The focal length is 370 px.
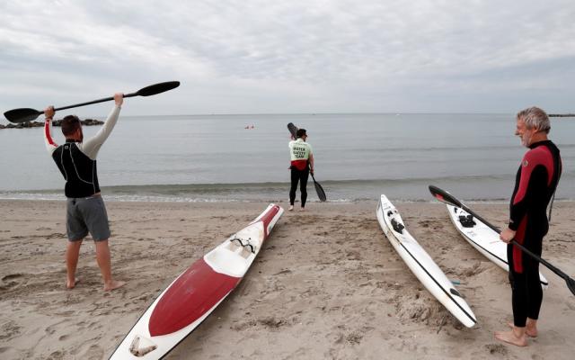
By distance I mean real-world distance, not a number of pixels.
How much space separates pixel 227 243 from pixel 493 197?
882 centimetres

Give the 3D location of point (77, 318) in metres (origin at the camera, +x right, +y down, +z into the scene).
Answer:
(-1.80, 1.18, 3.14)

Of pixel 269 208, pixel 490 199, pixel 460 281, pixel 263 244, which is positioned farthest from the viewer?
pixel 490 199

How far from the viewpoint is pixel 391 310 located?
3236 mm

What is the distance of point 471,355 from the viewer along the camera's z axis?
2.63 m

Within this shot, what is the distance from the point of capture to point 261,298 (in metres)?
3.53

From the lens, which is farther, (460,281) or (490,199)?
(490,199)

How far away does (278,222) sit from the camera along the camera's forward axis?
6430mm

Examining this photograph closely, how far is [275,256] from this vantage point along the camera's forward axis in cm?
468

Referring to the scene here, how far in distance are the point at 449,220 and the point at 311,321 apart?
181 inches

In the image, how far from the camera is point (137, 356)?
2488 millimetres

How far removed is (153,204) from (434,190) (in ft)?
24.2

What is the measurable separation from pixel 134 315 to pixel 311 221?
378 centimetres

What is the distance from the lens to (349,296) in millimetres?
3529

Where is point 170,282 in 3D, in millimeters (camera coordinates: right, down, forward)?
(-1267, 1102, 3957)

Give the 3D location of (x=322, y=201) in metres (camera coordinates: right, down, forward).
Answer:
(0.88, 0.54, 9.33)

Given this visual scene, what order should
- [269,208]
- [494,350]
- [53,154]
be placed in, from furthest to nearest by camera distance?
[269,208] > [53,154] > [494,350]

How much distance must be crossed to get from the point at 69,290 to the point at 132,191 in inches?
318

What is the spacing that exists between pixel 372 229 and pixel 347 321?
3.08 m

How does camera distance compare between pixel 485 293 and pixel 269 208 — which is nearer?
pixel 485 293

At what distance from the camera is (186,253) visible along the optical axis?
490cm

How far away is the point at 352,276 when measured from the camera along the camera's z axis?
400 cm

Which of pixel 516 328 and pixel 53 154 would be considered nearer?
pixel 516 328
